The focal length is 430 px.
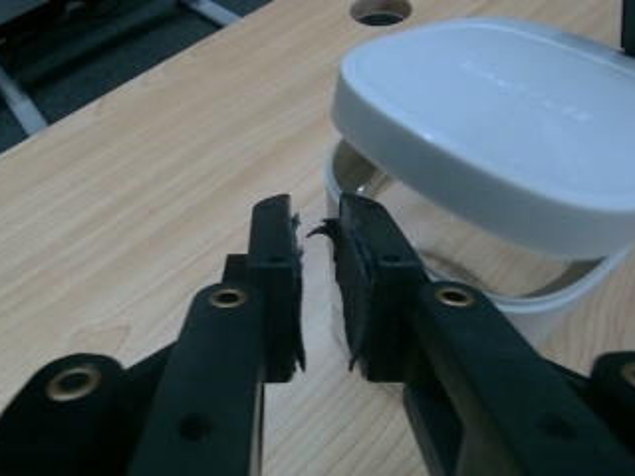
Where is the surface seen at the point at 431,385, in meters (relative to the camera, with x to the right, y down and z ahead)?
(0.019, 0.025, 0.073)

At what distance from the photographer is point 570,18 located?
0.33 m

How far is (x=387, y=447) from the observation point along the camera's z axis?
17.4 centimetres

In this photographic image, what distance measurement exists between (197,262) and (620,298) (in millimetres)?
204

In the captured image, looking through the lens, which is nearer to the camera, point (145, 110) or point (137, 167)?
point (137, 167)

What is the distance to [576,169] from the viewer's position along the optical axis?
3.78 inches

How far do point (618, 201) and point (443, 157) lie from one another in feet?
0.11

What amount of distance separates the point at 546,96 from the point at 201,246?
17.7cm

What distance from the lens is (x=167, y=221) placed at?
0.807 feet

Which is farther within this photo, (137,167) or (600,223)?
(137,167)

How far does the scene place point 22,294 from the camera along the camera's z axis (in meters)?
0.22

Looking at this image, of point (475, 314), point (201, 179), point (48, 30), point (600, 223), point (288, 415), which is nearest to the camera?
point (475, 314)

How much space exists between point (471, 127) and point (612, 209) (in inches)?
1.32

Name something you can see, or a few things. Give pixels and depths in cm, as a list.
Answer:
- lid (518, 127): 10.5 cm

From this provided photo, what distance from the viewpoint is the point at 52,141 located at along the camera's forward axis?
292 mm

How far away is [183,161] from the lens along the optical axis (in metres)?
0.27

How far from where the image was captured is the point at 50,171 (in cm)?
27.5

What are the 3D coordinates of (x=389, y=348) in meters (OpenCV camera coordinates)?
(0.013, 0.021, 0.082)
